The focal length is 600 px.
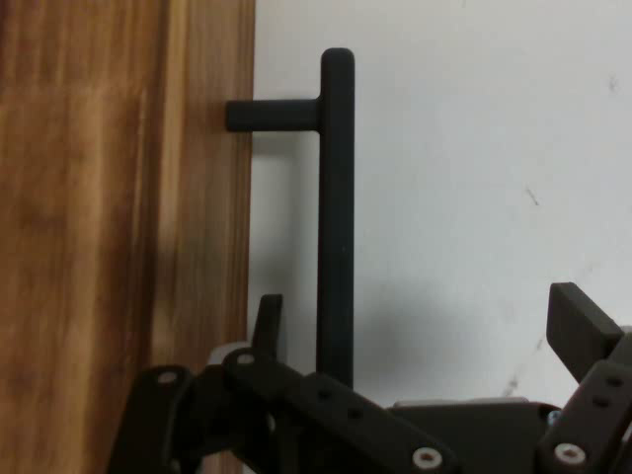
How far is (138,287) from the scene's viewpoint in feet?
0.592

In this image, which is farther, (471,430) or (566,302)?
(566,302)

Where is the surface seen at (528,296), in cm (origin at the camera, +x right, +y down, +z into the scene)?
(10.0, 2.9, 28.3)

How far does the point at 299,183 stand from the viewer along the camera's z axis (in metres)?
0.307

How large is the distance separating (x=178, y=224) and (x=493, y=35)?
204mm

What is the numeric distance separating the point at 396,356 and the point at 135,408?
0.185m

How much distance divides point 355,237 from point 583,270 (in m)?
0.107

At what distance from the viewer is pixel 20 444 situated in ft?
0.571

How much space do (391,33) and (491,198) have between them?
0.102m

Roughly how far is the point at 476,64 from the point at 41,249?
22.4cm

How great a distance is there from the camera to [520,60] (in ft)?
0.994

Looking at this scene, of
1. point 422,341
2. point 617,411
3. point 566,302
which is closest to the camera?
point 617,411

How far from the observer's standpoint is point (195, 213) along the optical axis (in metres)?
0.207

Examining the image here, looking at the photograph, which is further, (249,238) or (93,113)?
(249,238)

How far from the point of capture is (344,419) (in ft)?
0.348

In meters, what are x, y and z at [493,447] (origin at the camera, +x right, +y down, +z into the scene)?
(0.031, 0.037, 0.105)

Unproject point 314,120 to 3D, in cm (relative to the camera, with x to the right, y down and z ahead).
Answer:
(-0.1, -4.8, 25.1)

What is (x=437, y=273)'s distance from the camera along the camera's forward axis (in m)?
0.291

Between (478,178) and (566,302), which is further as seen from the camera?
(478,178)

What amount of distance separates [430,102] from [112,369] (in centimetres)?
20.5

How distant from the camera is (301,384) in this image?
0.118 meters

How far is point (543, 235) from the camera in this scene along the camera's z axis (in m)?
0.287

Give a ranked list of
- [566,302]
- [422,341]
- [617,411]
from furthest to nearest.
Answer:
[422,341] > [566,302] > [617,411]
